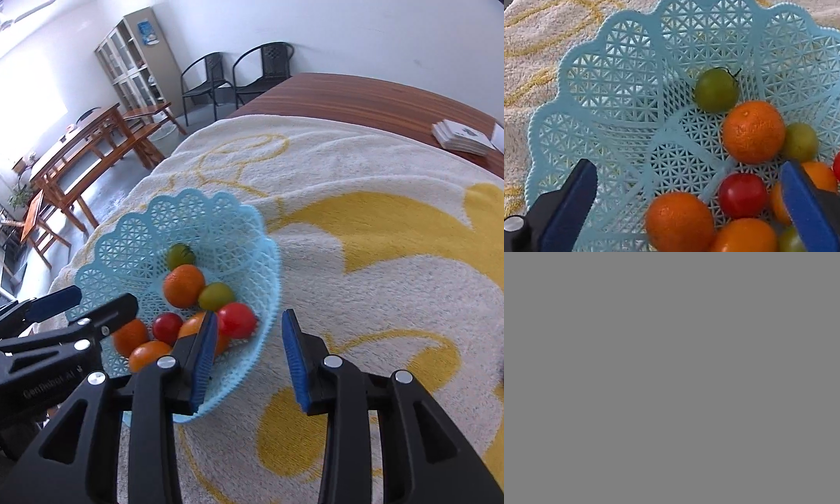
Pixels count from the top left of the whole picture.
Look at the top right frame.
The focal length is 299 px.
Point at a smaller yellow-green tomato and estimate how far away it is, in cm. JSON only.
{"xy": [799, 140], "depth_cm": 16.9}
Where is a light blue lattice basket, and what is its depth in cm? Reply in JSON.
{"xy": [612, 79], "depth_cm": 18.5}
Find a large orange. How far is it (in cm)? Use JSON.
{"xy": [753, 131], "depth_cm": 16.3}
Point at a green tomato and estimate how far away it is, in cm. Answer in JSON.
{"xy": [715, 89], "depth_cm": 18.9}
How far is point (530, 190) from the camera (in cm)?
12.0
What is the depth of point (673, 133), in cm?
19.7
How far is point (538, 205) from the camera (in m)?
0.081
